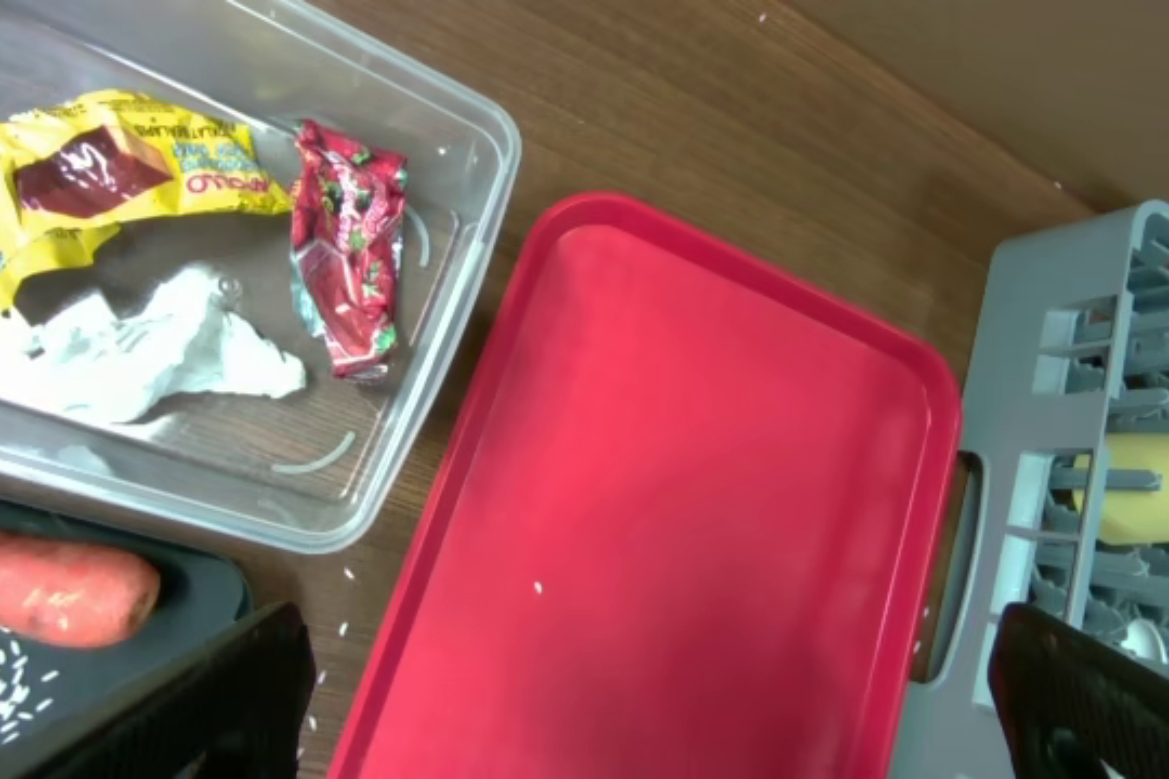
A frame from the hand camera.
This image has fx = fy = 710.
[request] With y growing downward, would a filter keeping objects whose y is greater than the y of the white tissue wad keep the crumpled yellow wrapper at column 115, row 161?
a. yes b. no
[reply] b.
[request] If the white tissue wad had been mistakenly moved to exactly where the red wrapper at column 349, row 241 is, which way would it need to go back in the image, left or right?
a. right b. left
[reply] b.
